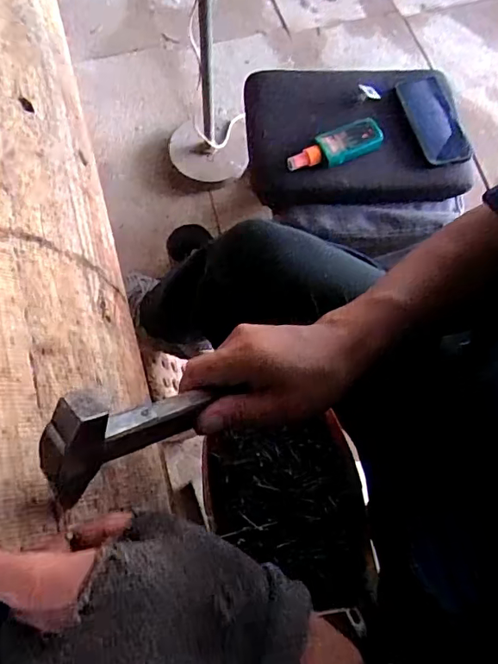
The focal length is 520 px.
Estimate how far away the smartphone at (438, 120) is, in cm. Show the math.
Edges: (417, 78), (453, 164)
Real span across the line of sight ≈ 15.1 cm
Span in the image = √((453 - 417)² + (164 - 78)²) = 93 px
Depth = focal length · real span / span in the image = 520 · 15.1 / 93 = 84.4 cm
